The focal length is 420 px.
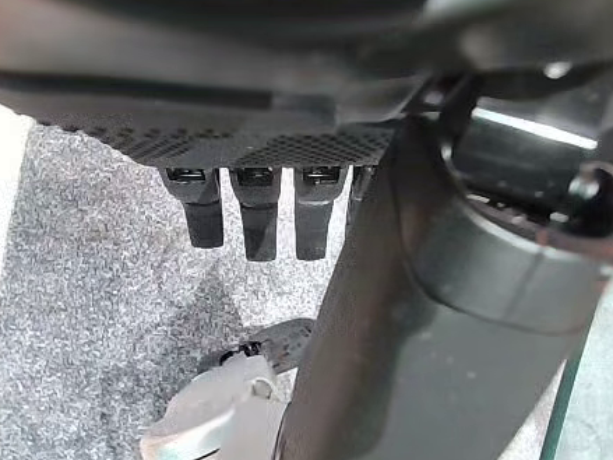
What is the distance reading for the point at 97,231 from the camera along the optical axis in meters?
0.564

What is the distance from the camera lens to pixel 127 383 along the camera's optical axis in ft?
1.711

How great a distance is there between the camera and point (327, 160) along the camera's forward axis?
8.8 cm

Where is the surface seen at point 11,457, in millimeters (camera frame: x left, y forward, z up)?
(367, 475, -282)

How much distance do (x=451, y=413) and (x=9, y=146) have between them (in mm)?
684

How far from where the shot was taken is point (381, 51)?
0.052m

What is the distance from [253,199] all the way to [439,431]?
9.2 cm

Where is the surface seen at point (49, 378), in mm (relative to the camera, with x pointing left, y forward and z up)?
(329, 504, -188)

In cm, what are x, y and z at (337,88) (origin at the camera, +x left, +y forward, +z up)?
(-0.4, 5.7, 1.8)

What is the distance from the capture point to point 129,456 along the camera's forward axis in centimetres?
50.0

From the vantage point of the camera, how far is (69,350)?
517 millimetres

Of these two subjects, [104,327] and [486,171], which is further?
[104,327]

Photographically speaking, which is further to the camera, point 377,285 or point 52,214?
point 52,214

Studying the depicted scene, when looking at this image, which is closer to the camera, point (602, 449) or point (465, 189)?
point (465, 189)

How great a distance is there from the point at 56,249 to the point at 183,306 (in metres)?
0.182

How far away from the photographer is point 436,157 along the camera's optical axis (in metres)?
0.058

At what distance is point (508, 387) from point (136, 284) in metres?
0.563

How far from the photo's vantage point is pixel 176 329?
55.2 centimetres

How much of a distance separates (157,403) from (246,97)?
1.836 feet

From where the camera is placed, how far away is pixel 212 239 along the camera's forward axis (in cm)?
18.1

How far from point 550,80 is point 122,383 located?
1.907 feet
